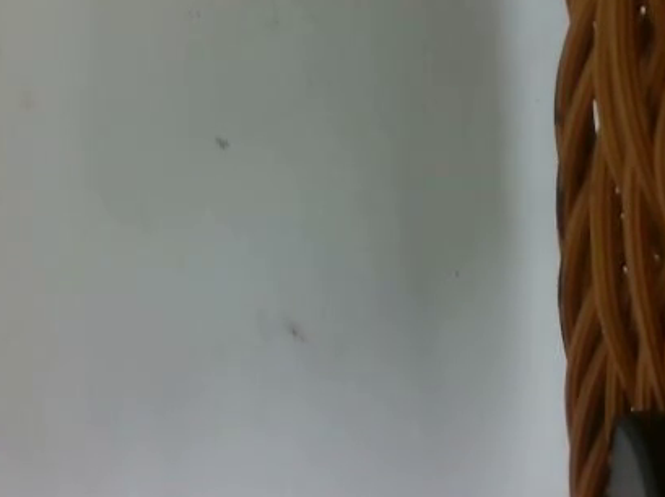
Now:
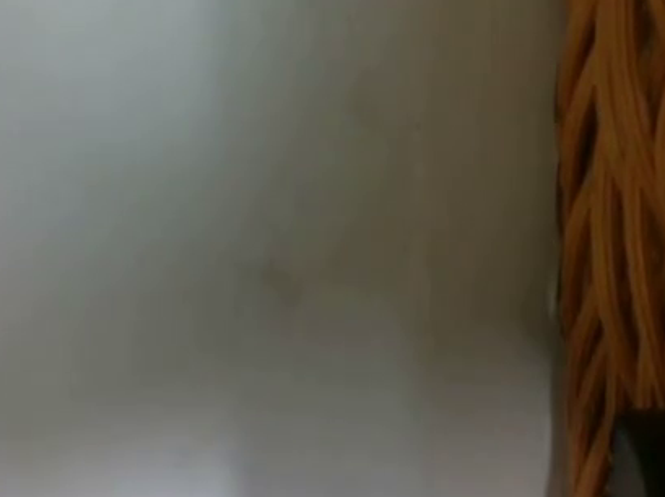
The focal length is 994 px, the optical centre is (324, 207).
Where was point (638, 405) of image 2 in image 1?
on the gripper
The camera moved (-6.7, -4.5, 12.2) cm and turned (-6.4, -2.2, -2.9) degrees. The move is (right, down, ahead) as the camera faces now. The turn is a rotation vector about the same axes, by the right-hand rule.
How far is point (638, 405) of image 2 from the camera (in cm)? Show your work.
Same point in image 1: it moves with the camera, so can't triangulate
Depth: about 12.5 cm
